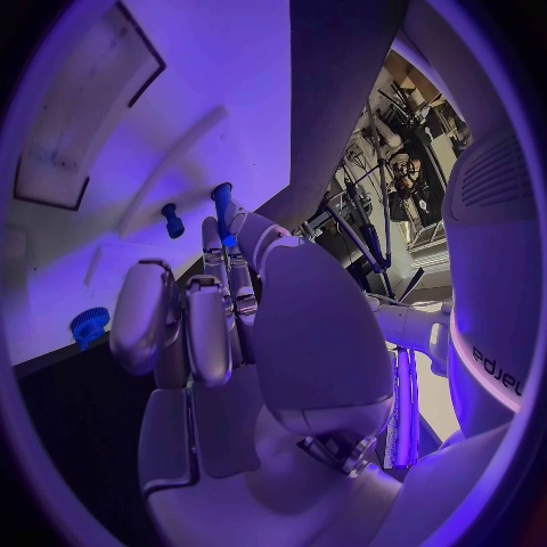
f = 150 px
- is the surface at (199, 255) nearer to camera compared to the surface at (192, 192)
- Nope.
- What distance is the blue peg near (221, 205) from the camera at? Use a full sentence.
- The distance between the lens and the blue peg near (221, 205) is 0.122 meters.
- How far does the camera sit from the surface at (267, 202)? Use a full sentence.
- From where the picture was taken, the surface at (267, 202) is about 0.239 meters away.
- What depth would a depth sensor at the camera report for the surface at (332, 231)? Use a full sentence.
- The distance from the camera to the surface at (332, 231) is 1.453 meters.
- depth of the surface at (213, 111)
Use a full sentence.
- Seen from the camera, the surface at (213, 111) lies at a depth of 0.070 meters.
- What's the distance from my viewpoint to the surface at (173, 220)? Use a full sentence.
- The range from the camera to the surface at (173, 220) is 0.103 meters.
